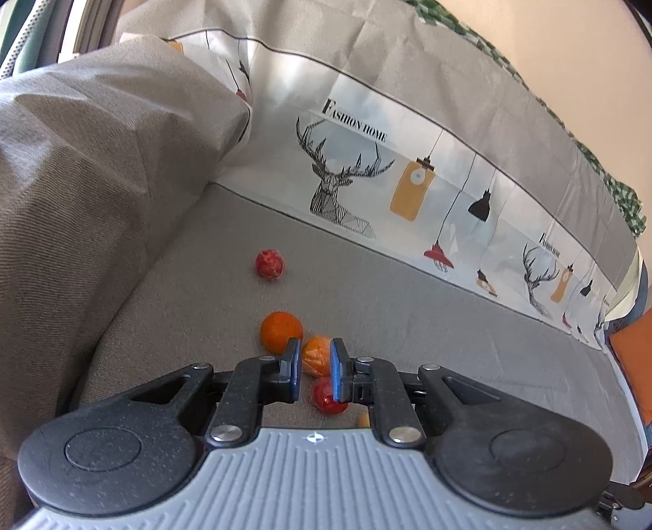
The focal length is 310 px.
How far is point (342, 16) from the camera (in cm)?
39.0
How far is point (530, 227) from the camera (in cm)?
61.2
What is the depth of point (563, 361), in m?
0.539
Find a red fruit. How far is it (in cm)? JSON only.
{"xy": [322, 400], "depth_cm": 23.4}
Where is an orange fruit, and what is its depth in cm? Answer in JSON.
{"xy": [279, 326], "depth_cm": 25.7}
